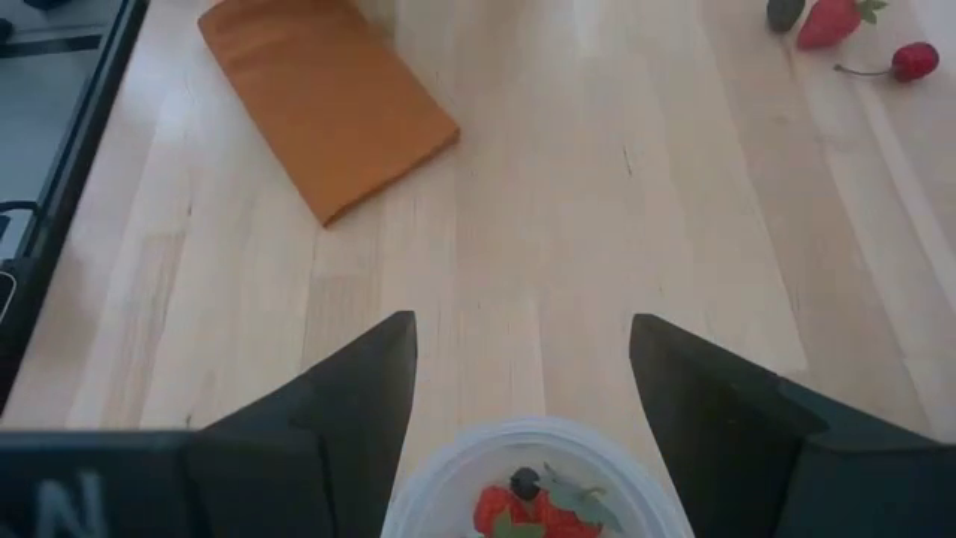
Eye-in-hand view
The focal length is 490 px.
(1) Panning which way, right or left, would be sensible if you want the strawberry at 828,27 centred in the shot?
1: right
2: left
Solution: 1
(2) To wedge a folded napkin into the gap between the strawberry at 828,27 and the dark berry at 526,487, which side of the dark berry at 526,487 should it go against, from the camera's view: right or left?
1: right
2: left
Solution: 1
